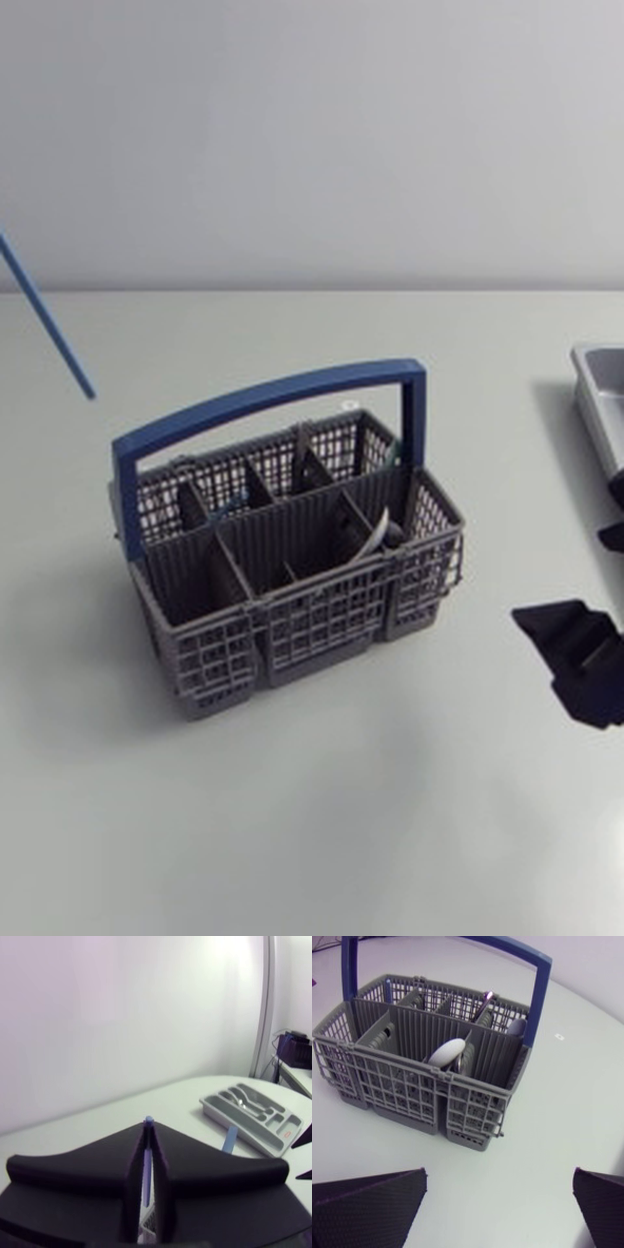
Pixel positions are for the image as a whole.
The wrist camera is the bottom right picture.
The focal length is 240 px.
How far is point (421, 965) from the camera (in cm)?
54.0
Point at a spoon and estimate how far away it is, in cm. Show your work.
Position in the image: (449, 1050)
Edge pixels: (433, 1066), (461, 1038)
Apparent size = √((461 - 433)² + (1066 - 1038)²) = 40 px
Actual size ≈ 3.3 cm
Depth = focal length · actual size / apparent size = 240 · 3.3 / 40 = 19.8 cm
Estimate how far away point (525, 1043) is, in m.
0.220
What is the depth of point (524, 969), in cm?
64.3
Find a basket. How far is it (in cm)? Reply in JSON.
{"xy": [423, 1052], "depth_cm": 27.2}
